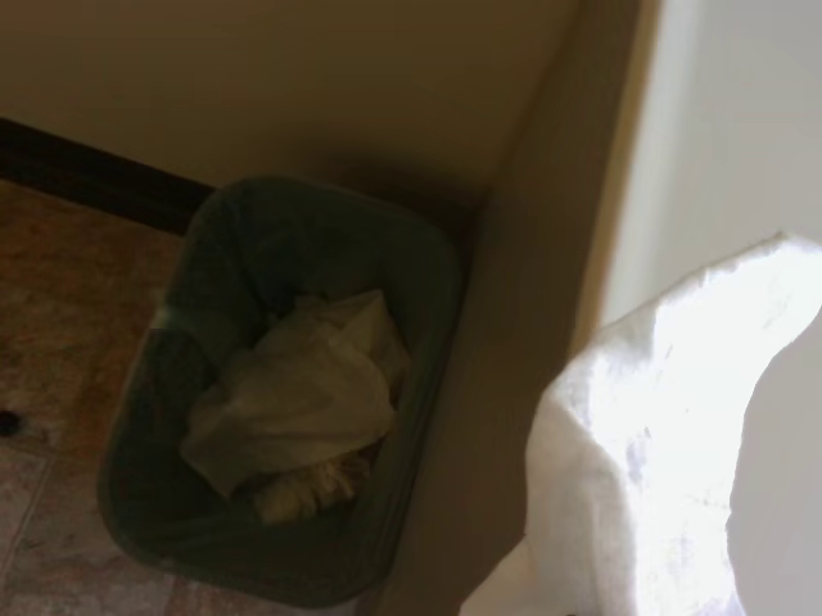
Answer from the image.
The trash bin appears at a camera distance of 32 in.
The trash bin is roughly 11 in across.
